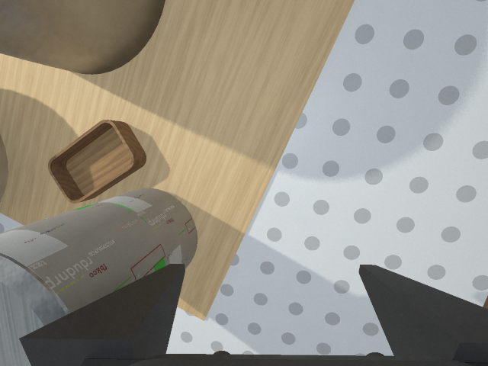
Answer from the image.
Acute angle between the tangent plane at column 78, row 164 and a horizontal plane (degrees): 0°
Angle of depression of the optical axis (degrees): 76°
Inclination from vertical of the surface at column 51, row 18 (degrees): 1°
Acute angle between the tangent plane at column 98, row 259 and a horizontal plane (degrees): 90°
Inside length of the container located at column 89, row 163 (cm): 6 centimetres
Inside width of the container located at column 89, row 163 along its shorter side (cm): 3 centimetres
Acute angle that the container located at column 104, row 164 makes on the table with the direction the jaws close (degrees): 30°
